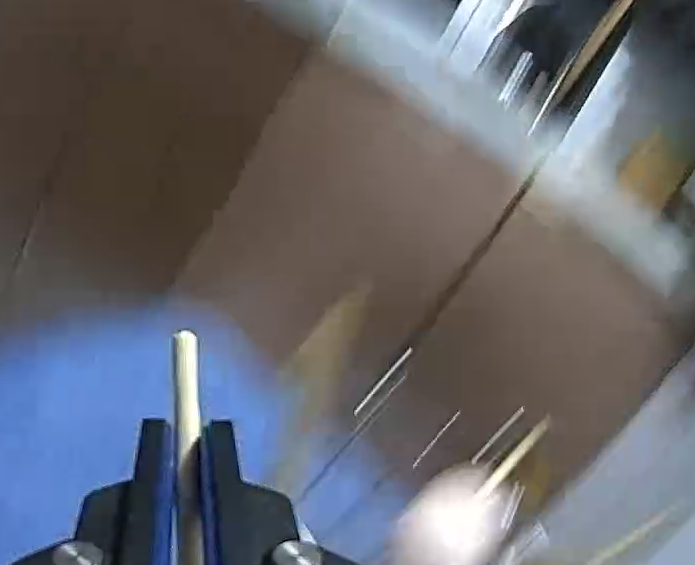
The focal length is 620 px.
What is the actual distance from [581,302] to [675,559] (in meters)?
0.499

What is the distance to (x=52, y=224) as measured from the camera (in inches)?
23.95

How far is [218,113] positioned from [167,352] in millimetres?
484

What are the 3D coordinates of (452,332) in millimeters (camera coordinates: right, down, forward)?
(197, 91, 1129)

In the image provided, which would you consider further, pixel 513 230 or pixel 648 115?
pixel 648 115

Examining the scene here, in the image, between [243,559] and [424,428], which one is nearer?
[243,559]

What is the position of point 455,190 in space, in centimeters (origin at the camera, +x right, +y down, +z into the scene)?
(19.6, -16.0, 107.5)

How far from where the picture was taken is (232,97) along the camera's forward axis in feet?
2.821

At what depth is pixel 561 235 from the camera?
3.456 feet

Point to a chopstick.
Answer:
(189, 503)

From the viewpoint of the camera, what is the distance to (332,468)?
0.477 m

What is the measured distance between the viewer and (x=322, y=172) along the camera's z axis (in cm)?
111.3

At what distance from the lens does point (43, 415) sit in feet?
1.087

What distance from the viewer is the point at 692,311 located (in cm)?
103.1

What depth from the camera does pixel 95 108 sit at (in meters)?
0.540

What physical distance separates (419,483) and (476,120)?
70.8cm

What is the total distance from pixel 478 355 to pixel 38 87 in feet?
2.956

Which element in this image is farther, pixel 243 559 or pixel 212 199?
pixel 212 199
